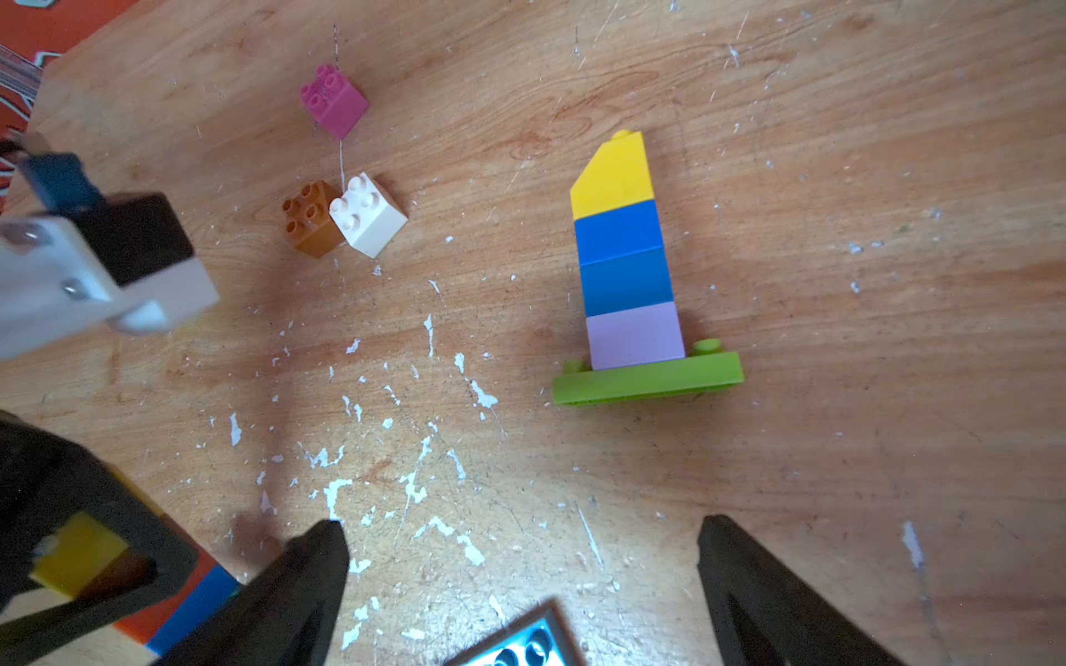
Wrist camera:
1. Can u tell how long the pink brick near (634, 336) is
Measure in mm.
Roughly 32 mm.
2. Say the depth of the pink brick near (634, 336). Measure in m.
Roughly 0.135 m.
